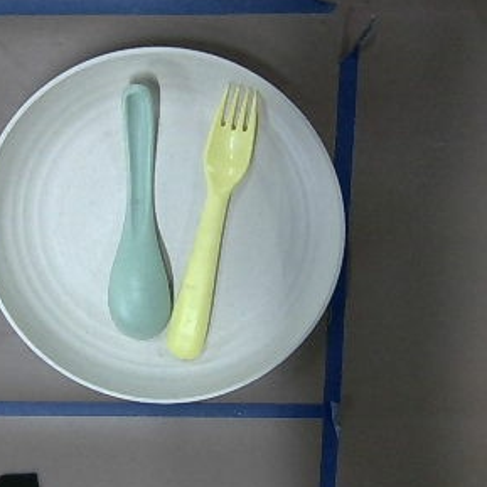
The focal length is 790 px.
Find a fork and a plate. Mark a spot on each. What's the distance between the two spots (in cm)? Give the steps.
Fork: at (230, 147), depth ≈ 42.5 cm
Plate: at (53, 189), depth ≈ 44.7 cm
Gap across the image ≈ 10.2 cm
Depth gap = 44.7 − 42.5 = 2.2 cm
Distance = √(gap across the image² + depth gap²) = √(10.2² + 2.2²) = 10.4 cm
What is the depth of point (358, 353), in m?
0.47
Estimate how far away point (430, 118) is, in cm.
42.8
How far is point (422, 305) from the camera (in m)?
0.46
